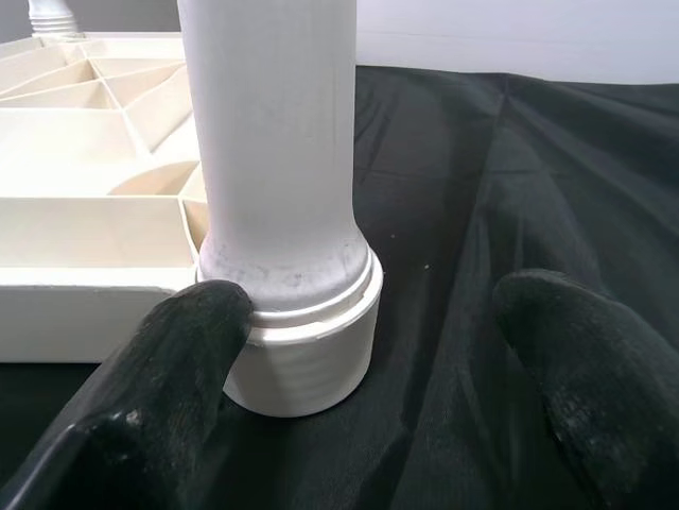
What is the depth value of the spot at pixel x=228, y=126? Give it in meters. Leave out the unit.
0.082

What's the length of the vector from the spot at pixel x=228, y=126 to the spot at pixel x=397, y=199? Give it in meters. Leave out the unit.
0.166

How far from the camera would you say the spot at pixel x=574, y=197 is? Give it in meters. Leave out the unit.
0.240

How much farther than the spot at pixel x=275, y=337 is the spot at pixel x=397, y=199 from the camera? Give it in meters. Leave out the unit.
0.138

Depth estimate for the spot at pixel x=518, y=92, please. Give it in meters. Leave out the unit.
0.411

